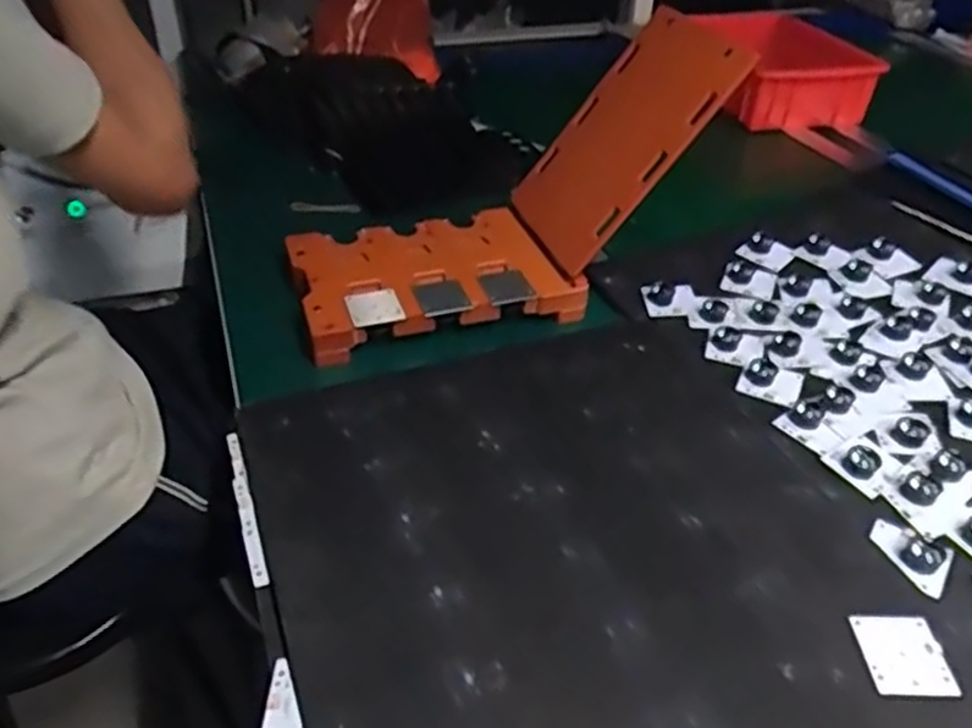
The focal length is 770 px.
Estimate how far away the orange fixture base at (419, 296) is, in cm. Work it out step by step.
Edge pixels: (306, 325), (583, 273)
True span ≈ 26.3 cm
Span in the image = √((583 - 306)² + (325 - 273)²) = 282 px
Distance from the camera = focal length × true span / span in the image = 770 × 26.3 / 282 = 71.8 cm
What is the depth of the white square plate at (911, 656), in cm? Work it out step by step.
Edge pixels: (848, 617), (961, 695)
True span ≈ 7.8 cm
Span in the image = √((961 - 848)² + (695 - 617)²) = 137 px
Distance from the camera = focal length × true span / span in the image = 770 × 7.8 / 137 = 43.8 cm
